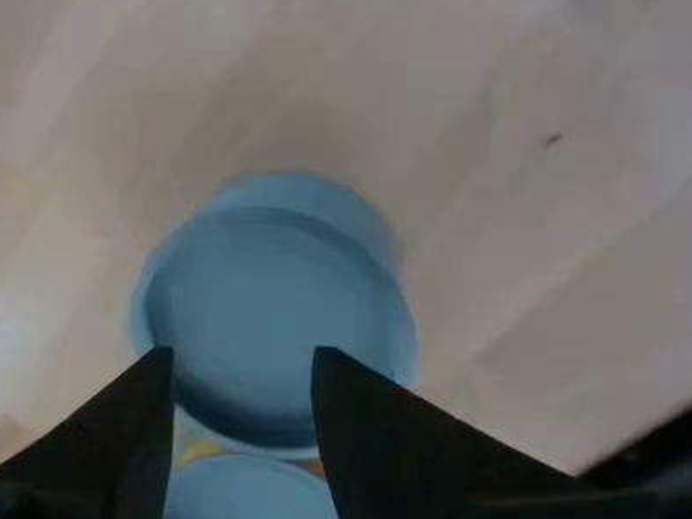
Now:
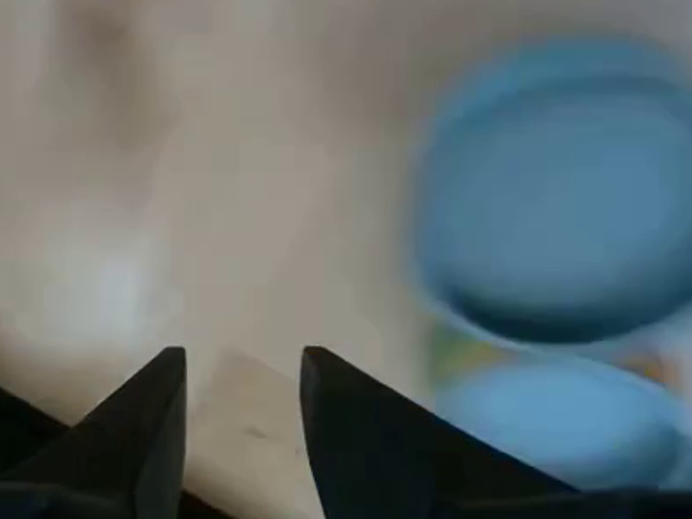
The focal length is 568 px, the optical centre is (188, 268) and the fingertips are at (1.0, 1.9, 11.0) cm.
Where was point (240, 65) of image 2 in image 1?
[35, 143]
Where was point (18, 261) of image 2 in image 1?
out of view
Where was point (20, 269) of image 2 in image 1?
out of view
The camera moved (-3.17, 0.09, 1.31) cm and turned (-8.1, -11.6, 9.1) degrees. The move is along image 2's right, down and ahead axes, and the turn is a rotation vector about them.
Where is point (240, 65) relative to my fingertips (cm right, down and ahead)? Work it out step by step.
Same point in image 1: (35, 143)
Lens distortion: small
Without the rotation = (35, 143) rotated by (8.1, 11.6, -9.1) degrees = (126, 79)
Disparity in x = 126 - 240 = -114 px
Pixels from centre = 126 - 188 = -62 px
Depth = (focal length × move right - pixels from centre × move ahead) / disparity = (568 × (-3.17) - (-62) × 1.31) / (-114) = (-1800.56 - (-81.22)) / (-114) = -1719.34 / (-114) = 15.1 cm
Right of the camera = (x - centre x) × depth / focal length = (240 - 188) × 15.1 / 568 = 1.4 cm
Down from the camera = (y - centre y) × depth / focal length = (65 - 268) × 15.1 / 568 = -5.4 cm
From the fingertips = (right, down, depth) - fingertips = (1.4, -5.4, 15.1) - (1.0, 1.9, 11.0) = (0.4, -7.3, 4.1) cm
Between the fingers? no
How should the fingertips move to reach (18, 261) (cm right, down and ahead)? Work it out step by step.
Same point in image 1: out of view, so can't triangulate
Estimated depth ≈ 22.2 cm
Right of the camera = (x - centre x) × depth / focal length = (18 - 188) × 22.2 / 568 = -6.6 cm
Down from the camera = (y - centre y) × depth / focal length = (261 - 268) × 22.2 / 568 = -0.3 cm
From the fingertips = (right, down, depth) - fingertips = (-6.6, -0.3, 22.2) - (1.0, 1.9, 11.0) = (-7.6, -2.2, 11.2) cm
Between the fingers? no
